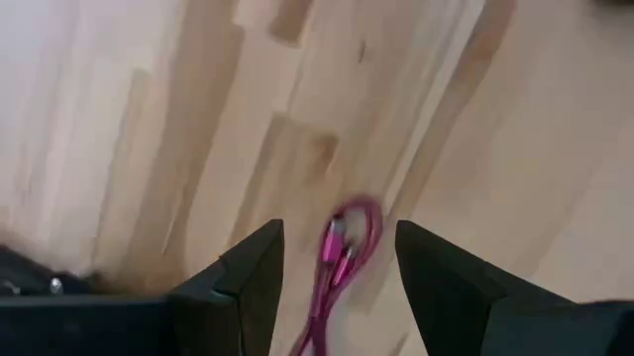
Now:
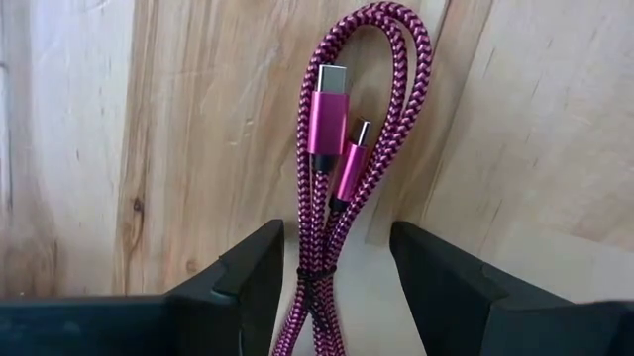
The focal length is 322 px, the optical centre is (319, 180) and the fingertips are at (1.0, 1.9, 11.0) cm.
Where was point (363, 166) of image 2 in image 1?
[349, 268]
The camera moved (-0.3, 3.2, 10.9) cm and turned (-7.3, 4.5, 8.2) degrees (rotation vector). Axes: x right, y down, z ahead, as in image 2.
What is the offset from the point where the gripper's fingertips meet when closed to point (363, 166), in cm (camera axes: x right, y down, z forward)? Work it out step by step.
In image 1: (349, 268)
Lens distortion: small
Without the rotation = (349, 268) rotated by (7.3, -4.5, -8.2) degrees = (332, 222)
Shift in y = 222 - 166 = 56 px
Pixels from centre = 222 - 180 = 42 px
Depth = (focal length × move down - pixels from centre × move ahead) / shift = (322 × 3.2 - 42 × 10.9) / 56 = (1030.4 - 457.8) / 56 = 572.6 / 56 = 10.2 cm
Right of the camera = (x - centre x) × depth / focal length = (363 - 319) × 10.2 / 322 = 1.4 cm
Down from the camera = (y - centre y) × depth / focal length = (166 - 180) × 10.2 / 322 = -0.4 cm
Offset = (right, down, depth) - fingertips = (1.4, -0.4, 10.2) - (1.0, 1.9, 11.0) = (0.4, -2.3, -0.8) cm
Is that point where the fingertips would close? no
